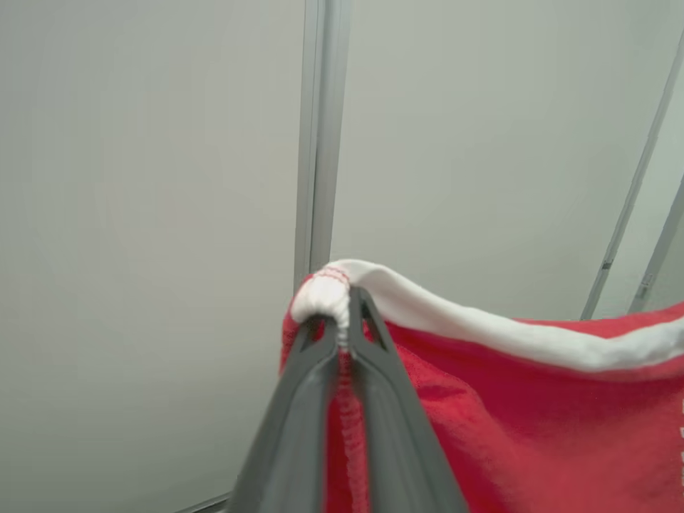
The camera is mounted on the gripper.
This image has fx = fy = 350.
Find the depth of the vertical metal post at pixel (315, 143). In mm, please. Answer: The depth is 510 mm.
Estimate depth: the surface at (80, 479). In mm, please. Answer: I'd say 517 mm.
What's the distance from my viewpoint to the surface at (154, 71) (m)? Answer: Somewhere near 0.385 m.
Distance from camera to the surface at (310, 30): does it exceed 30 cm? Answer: Yes.
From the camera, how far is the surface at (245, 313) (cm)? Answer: About 55.7 cm from the camera.
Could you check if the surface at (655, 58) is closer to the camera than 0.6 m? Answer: No.
